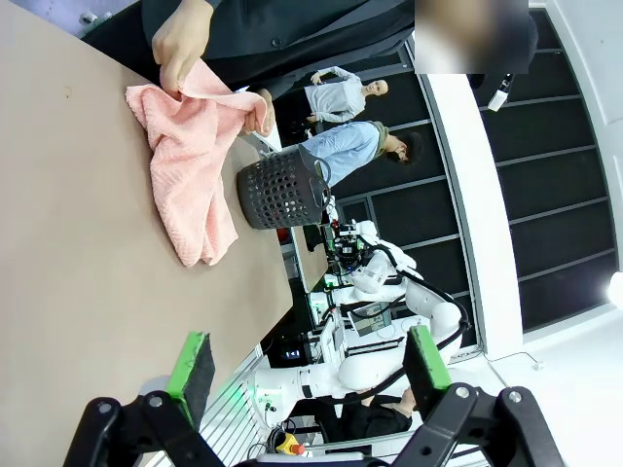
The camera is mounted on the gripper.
How much further from the lens than the towel near (184, 166) is the spot at pixel (353, 89) (m)? A rough figure will do. Number only.
2.5
Checking: how far is the spot at pixel (565, 87) from my camera right now (m)? A rough figure will do. Number only.
4.1
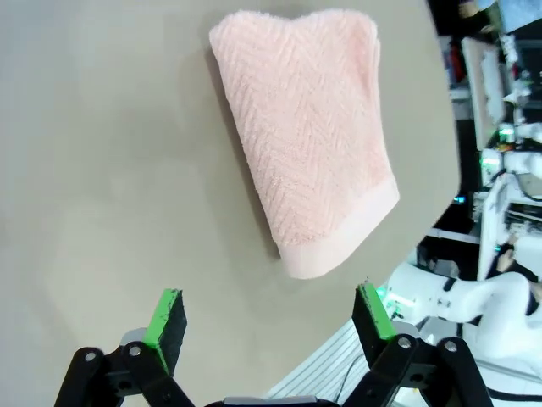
How much further from the lens than the towel near (305, 135) is the spot at pixel (463, 107) (m)? A rough figure will do. Number only.
1.2
Checking: how far is the spot at pixel (26, 124) from my camera right now (m)? A rough figure will do. Number only.
0.2
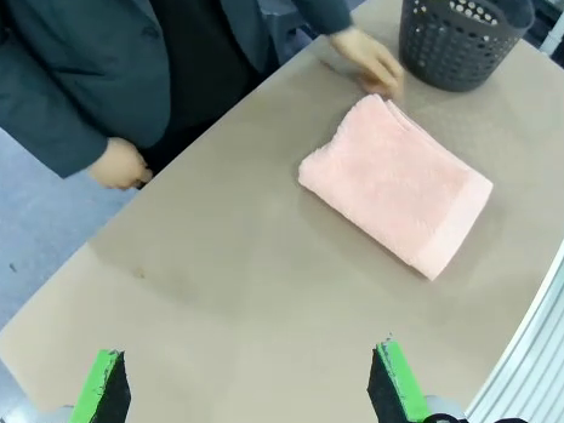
Checking: how far is the towel near (394, 184) from my camera right now (m)? A rough figure will do. Number only.
0.6
